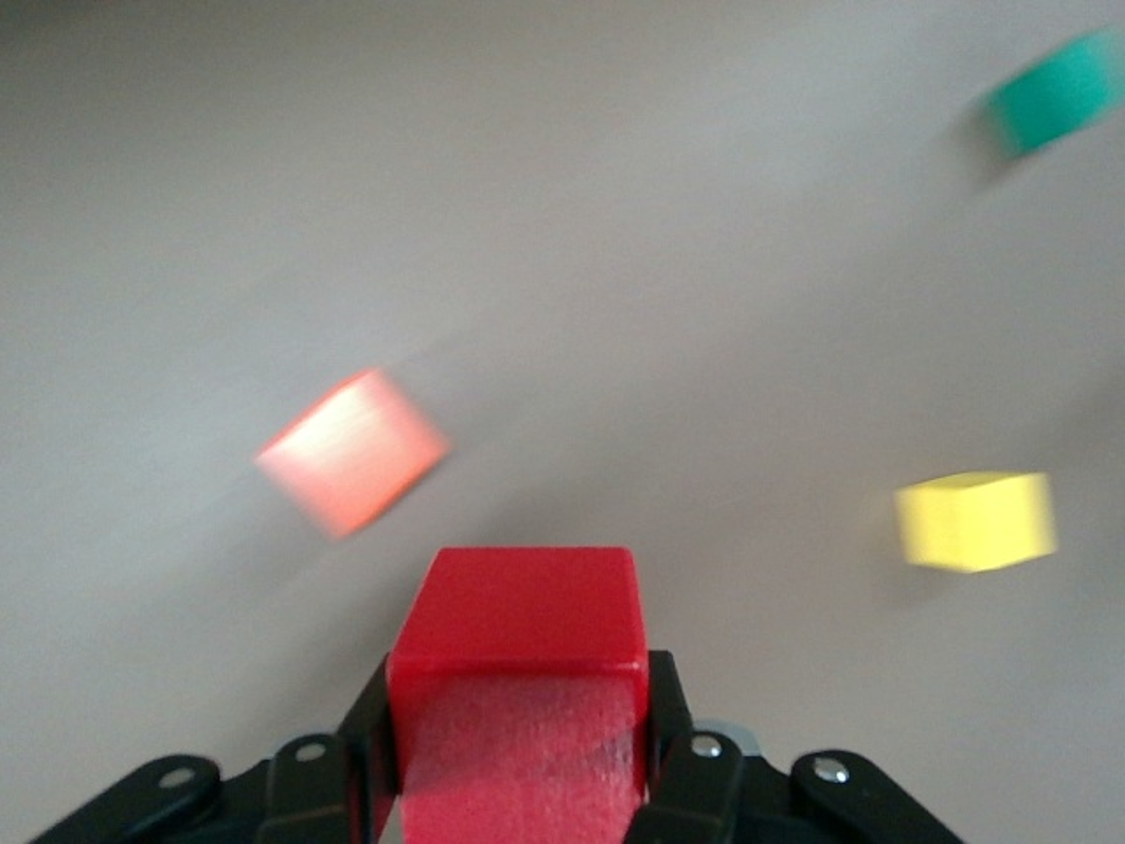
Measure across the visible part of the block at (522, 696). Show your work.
Physical size ≈ 4.9 cm
Edges: (389, 696), (647, 696)
Apparent size = 647 − 389 = 258 px
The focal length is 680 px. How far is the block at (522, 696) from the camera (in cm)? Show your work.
Distance from the camera = focal length × physical size ÷ apparent size = 680 × 4.9 ÷ 258 = 12.9 cm
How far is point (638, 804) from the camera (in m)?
0.13
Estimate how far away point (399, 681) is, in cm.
12.9
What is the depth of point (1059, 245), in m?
0.48
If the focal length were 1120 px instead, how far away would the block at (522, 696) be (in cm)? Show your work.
Distance from the camera = focal length × physical size ÷ apparent size = 1120 × 4.9 ÷ 258 = 21.3 cm
